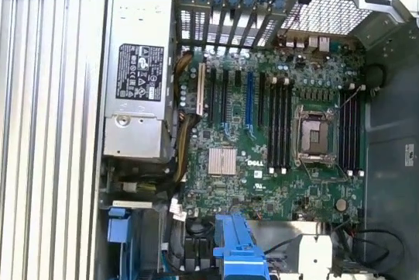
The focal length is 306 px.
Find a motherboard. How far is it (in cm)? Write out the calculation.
Position in the image: (274, 132)
Opposite edges: (272, 49), (272, 219)
Size in the image = 219 - 49 = 170 px
Real size ~ 28.6 cm
Depth = focal length * real size / size in the image = 306 * 28.6 / 170 = 51.5 cm
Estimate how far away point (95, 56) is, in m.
0.511
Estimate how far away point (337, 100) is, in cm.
52.7
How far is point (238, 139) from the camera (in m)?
0.505
